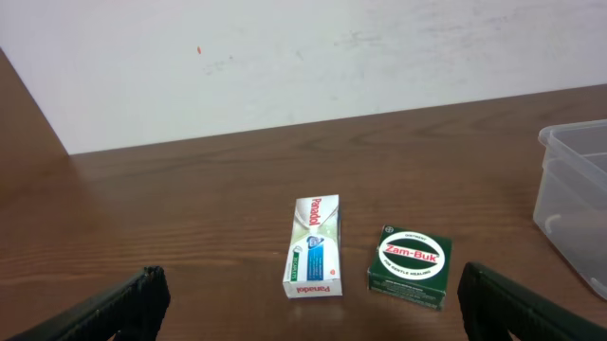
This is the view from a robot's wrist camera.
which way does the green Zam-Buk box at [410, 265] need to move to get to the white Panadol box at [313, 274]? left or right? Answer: left
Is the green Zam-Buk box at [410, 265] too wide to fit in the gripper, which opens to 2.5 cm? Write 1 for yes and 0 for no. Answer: 1
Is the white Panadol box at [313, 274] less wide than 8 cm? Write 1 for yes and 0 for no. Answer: 1
